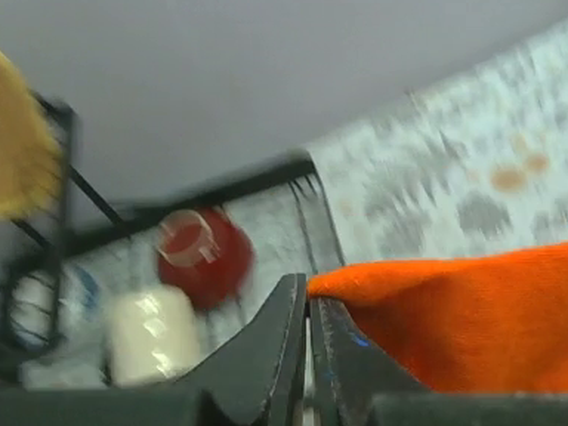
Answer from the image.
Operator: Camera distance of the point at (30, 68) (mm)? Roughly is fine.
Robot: 602 millimeters.
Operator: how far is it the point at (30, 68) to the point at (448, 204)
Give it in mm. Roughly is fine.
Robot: 473 millimeters.
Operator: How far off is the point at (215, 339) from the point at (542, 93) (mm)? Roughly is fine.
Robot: 504 millimeters.
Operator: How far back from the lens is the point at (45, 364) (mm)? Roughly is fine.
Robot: 665 millimeters.
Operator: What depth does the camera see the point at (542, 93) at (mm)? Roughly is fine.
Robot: 723 millimeters.
